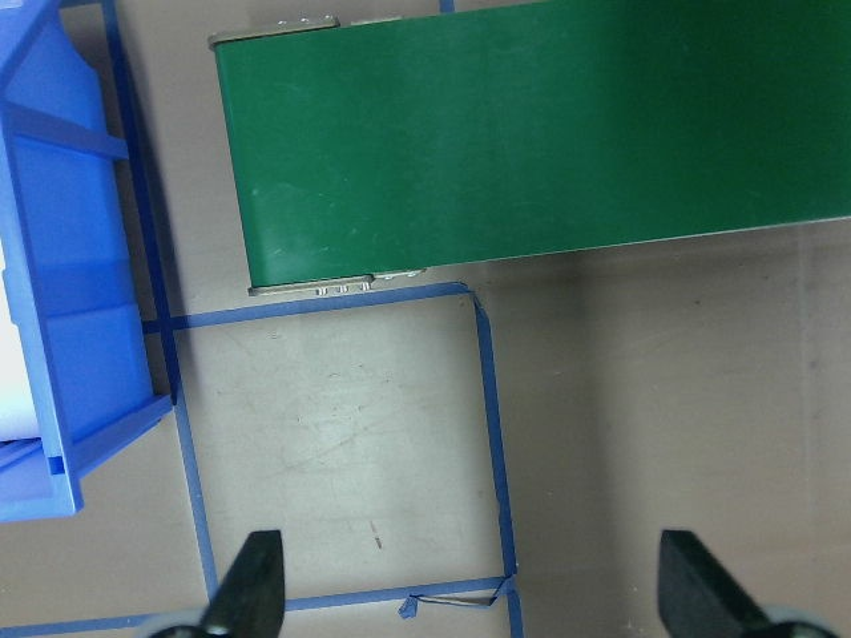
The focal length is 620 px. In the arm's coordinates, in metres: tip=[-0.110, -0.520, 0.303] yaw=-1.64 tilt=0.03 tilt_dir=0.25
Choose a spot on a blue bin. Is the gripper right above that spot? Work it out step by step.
Blue bin: at (81, 402)
Spot straight below the gripper: (452, 361)
Gap right in the image ≈ -0.228 m
Gap up in the image ≈ -0.006 m
Image right, in the arm's axes = (cos(yaw), sin(yaw)) = (cos(-1.64), sin(-1.64)) = (-0.069, -0.998)
Image up, in the arm's axes = (-sin(yaw), cos(yaw)) = (0.998, -0.069)
Move = gap right × image right + gap up × image up = -0.228 × (-0.069, -0.998) + (-0.006) × (0.998, -0.069) = (0.010, 0.228) m
New position = tip + move = (-0.110, -0.520) + (0.010, 0.228) = (-0.100, -0.292) m
Distance to move = √(0.010² + 0.228²) = 0.228 m
Lined up (within 0.02 m)? 0.228 ≥ 0.02, so no
